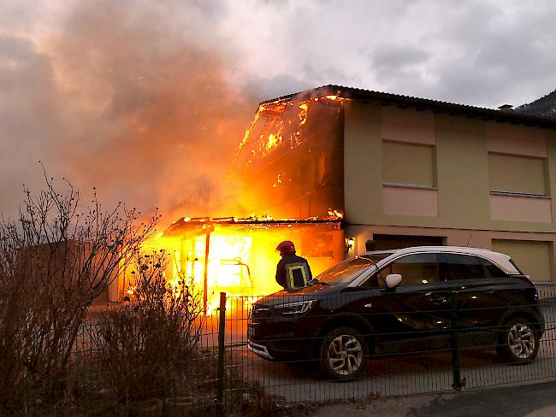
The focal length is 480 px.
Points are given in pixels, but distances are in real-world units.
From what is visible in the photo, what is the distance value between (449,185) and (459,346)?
27.0ft

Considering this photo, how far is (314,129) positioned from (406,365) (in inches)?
365

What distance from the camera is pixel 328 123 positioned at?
13539 mm

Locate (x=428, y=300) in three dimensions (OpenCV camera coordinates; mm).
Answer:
(2017, 1236, 6422)

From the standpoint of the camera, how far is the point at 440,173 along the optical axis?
13.7 meters

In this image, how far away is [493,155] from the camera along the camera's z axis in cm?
1457

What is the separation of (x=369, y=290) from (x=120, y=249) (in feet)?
10.4

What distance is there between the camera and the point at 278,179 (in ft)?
55.8

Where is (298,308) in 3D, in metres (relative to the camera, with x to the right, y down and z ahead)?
(0.26, 1.24, 5.90)

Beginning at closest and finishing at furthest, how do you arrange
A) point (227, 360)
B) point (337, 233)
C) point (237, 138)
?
point (227, 360) → point (337, 233) → point (237, 138)

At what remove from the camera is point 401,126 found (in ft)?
44.0

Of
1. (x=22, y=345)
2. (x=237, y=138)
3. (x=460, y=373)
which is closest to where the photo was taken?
(x=22, y=345)

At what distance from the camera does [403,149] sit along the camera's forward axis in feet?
44.1

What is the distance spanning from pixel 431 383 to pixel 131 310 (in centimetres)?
354

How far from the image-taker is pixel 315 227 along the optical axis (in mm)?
12945

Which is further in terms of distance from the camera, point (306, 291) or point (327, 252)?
point (327, 252)

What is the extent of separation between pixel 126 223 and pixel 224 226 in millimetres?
6868

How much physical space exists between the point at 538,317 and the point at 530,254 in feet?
29.3

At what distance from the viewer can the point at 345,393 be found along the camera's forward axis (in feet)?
17.2

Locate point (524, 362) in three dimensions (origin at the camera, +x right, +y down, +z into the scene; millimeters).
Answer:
(3360, 2102, 6508)

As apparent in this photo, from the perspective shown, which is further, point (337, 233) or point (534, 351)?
point (337, 233)

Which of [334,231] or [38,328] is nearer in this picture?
[38,328]

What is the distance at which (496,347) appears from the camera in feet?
21.2
